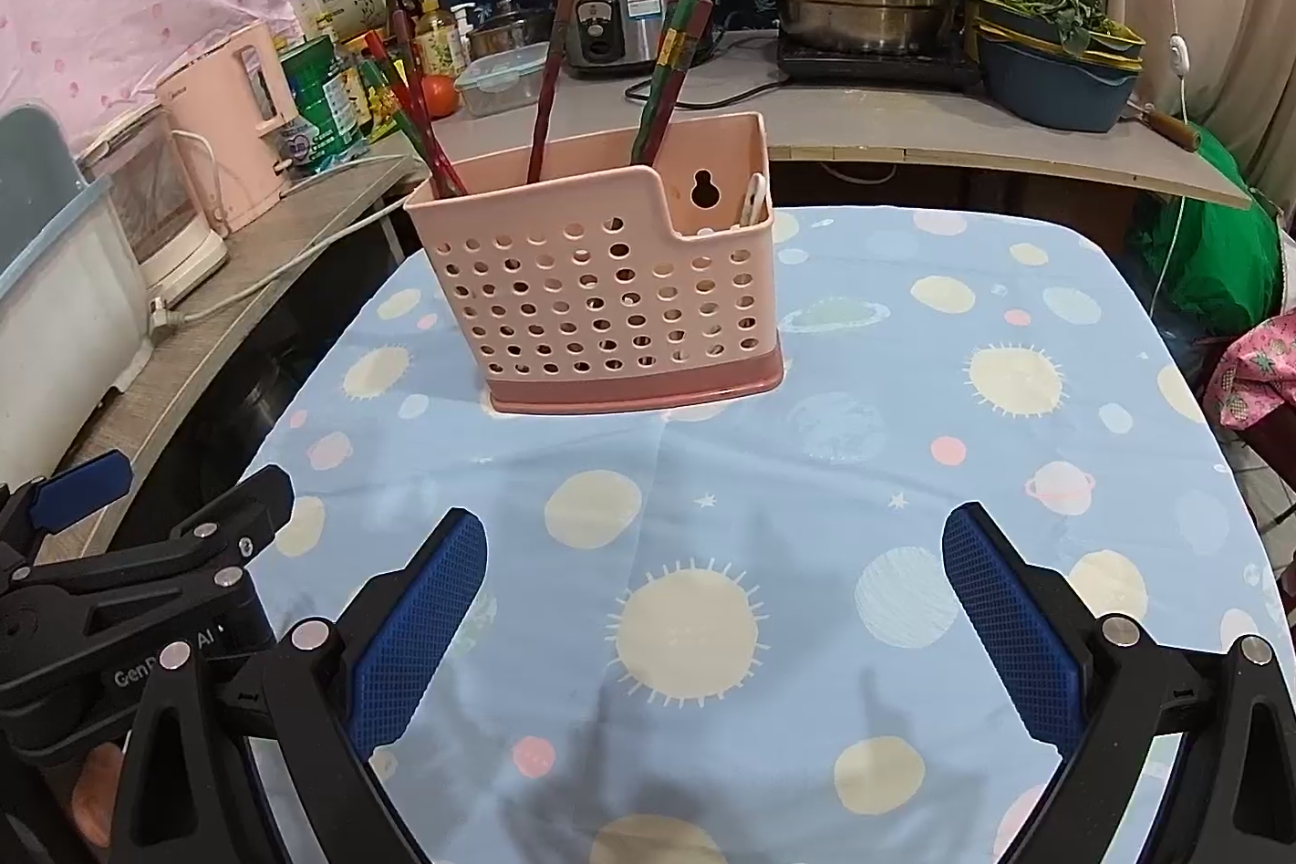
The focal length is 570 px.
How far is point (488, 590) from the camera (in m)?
0.25
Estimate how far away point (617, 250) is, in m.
0.27
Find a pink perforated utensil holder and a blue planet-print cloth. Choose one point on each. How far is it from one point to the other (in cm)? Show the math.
Pink perforated utensil holder: pixel (607, 285), depth ≈ 27.6 cm
Blue planet-print cloth: pixel (719, 696), depth ≈ 20.2 cm
Offset across the image ≈ 18.3 cm
Depth offset = 27.6 - 20.2 = 7.4 cm
Total distance = √(offset across the image² + depth offset²) = √(18.3² + 7.4²) = 19.7 cm
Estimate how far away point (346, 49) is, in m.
0.76
